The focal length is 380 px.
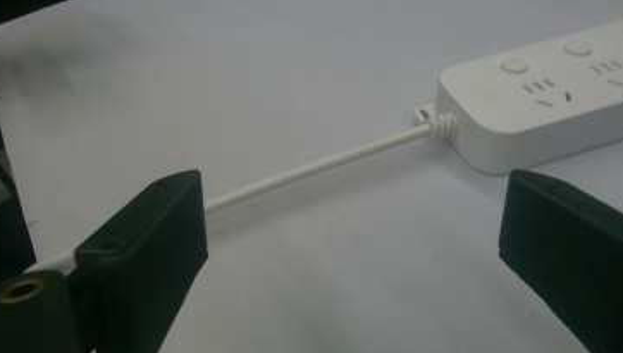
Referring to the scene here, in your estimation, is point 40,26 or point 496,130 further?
point 40,26

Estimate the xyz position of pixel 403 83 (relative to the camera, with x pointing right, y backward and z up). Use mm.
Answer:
(68, -273, 69)

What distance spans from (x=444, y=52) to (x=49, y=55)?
1.304ft

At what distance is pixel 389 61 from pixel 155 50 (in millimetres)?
231

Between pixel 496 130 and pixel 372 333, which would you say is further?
pixel 496 130

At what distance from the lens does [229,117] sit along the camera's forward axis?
0.27 m

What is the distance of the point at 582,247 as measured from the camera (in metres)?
0.07

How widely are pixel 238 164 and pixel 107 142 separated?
111mm

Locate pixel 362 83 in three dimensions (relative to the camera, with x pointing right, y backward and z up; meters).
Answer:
(0.038, -0.281, 0.070)

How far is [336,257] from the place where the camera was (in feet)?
0.61

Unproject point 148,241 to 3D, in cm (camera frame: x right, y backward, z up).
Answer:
(-3.0, -6.9, -1.2)

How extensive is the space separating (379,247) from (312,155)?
3.00 inches

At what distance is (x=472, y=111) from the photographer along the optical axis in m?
0.20

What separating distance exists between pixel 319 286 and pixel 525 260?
0.10m

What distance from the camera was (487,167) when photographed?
7.93 inches

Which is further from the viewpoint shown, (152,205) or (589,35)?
(589,35)

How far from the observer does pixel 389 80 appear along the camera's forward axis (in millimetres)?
278

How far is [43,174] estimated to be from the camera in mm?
258

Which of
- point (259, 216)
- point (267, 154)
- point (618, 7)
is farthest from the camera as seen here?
point (618, 7)

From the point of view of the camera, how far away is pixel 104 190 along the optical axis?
0.787 feet

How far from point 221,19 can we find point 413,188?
0.30m

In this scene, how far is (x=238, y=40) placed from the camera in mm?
358

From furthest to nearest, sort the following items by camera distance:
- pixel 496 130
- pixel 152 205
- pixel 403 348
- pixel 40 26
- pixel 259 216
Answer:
pixel 40 26, pixel 259 216, pixel 496 130, pixel 403 348, pixel 152 205
